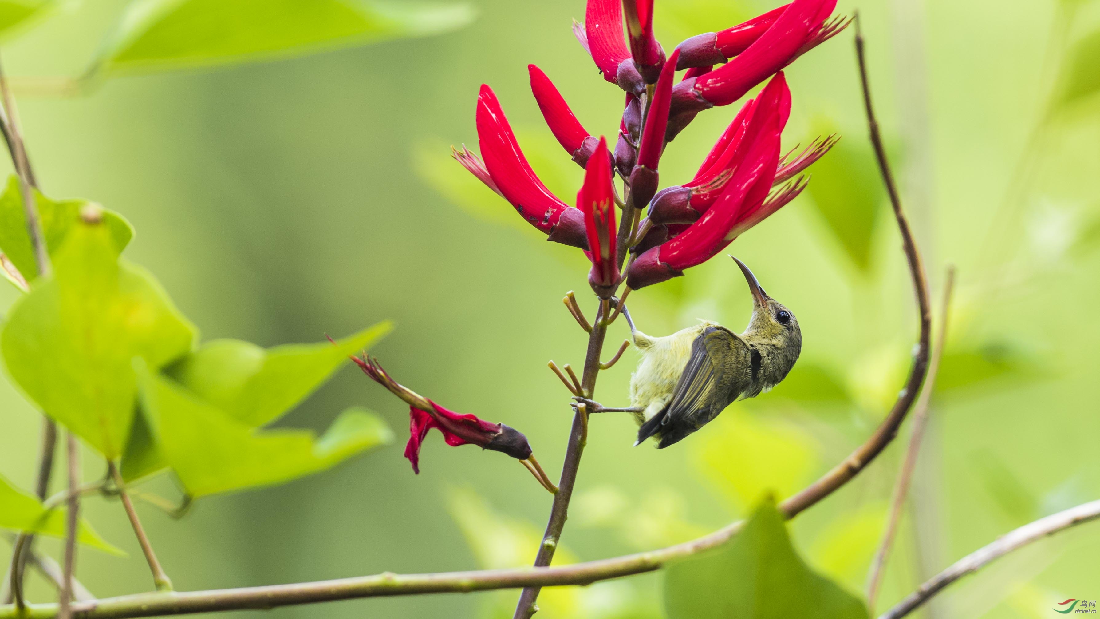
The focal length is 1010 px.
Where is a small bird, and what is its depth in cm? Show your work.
Position in the image: (708, 368)
Edge pixels: (590, 410), (796, 319)
Span in pixels = √((796 − 590)² + (410 − 319)²) = 225 px
Actual span ≈ 7.2 cm
Depth = focal length × actual span ÷ span in pixels = 1010 × 7.2 ÷ 225 = 32.3 cm
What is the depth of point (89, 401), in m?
0.199
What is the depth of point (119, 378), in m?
0.197
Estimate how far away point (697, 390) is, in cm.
29.1
